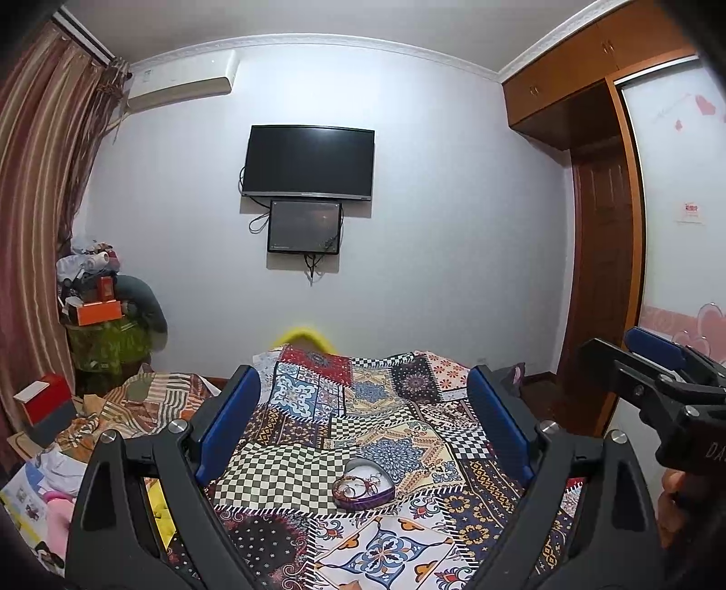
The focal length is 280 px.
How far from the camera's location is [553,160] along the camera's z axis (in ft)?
5.830

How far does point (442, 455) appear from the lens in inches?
17.22

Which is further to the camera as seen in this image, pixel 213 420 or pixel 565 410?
pixel 565 410

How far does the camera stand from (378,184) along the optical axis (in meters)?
1.571

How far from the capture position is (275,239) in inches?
56.97

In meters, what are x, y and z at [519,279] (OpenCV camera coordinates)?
(1.137, -0.093, 1.823)

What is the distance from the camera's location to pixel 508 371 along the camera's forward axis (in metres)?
1.652

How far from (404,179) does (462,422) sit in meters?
1.405

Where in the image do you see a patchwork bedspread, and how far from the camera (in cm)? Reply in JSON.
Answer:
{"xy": [385, 422], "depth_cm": 61.0}

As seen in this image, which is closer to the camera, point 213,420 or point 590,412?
point 213,420

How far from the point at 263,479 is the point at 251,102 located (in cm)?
188.8

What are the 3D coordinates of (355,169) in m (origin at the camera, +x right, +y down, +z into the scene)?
(-0.049, -0.695, 1.473)

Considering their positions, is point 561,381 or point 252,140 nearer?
point 252,140

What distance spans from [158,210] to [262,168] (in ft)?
2.466

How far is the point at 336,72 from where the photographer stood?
141.6 centimetres

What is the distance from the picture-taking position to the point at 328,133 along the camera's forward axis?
141.5cm

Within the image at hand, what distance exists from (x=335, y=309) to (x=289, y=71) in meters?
1.615

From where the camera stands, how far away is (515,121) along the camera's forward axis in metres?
1.580
